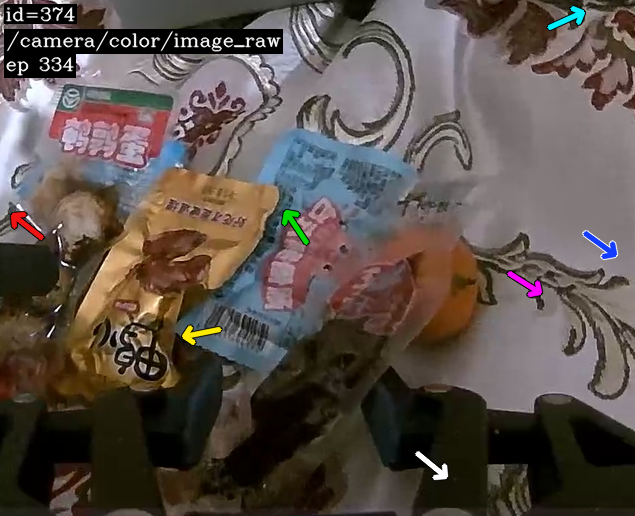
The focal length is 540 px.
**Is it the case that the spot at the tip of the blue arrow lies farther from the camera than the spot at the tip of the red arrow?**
nope

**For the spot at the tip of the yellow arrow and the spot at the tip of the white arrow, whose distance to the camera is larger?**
the spot at the tip of the yellow arrow

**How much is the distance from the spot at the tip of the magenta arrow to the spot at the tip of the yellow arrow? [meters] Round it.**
roughly 0.12 m

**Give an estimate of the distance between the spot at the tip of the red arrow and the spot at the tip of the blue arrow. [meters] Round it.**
roughly 0.26 m

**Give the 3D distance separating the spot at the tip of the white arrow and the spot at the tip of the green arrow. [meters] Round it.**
roughly 0.14 m

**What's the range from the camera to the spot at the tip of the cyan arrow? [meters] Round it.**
roughly 0.19 m

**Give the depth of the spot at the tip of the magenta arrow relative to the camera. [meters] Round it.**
roughly 0.17 m

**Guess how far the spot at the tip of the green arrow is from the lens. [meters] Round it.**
roughly 0.19 m

